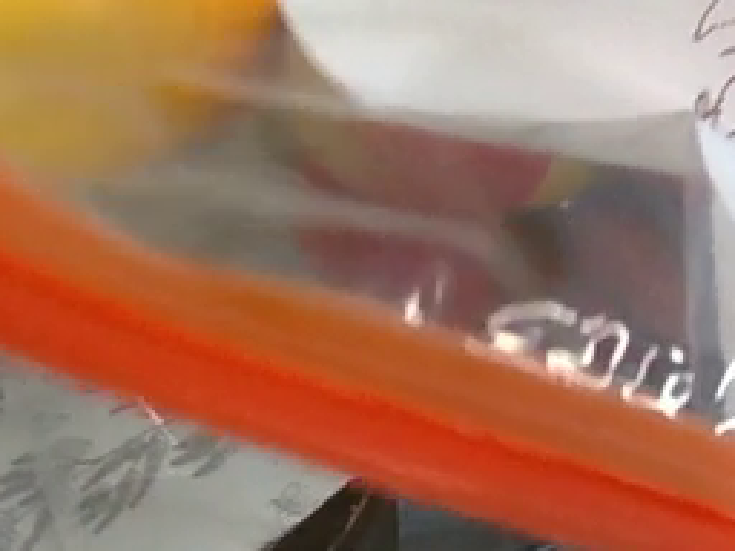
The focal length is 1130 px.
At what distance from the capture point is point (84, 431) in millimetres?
225

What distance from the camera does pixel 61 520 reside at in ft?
0.743

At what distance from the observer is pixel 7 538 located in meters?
0.219

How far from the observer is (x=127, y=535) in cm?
24.1
